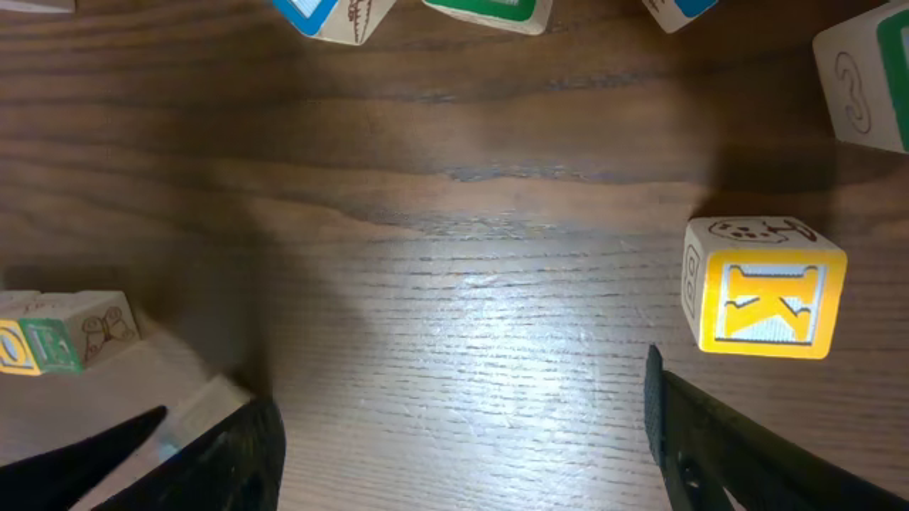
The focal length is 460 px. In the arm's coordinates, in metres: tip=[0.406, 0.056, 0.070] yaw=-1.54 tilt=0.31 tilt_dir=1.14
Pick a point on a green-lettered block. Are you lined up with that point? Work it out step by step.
Green-lettered block: pixel (57, 338)
Going straight down, the gripper lands at: (510, 288)
Offset right in the image ≈ -0.198 m
Offset up in the image ≈ -0.036 m
Image right, in the arm's axes = (cos(yaw), sin(yaw)) = (cos(-1.54), sin(-1.54)) = (0.031, -1.000)
Image up, in the arm's axes = (-sin(yaw), cos(yaw)) = (1.000, 0.031)
Move = offset right × image right + offset up × image up = -0.198 × (0.031, -1.000) + (-0.036) × (1.000, 0.031) = (-0.042, 0.197) m
Target = tip + move = (0.406, 0.056) + (-0.042, 0.197) = (0.364, 0.253) m
Length of the move = √((-0.042)² + 0.197²) = 0.201 m
Lined up (within 0.02 m)? 0.201 ≥ 0.02, so no
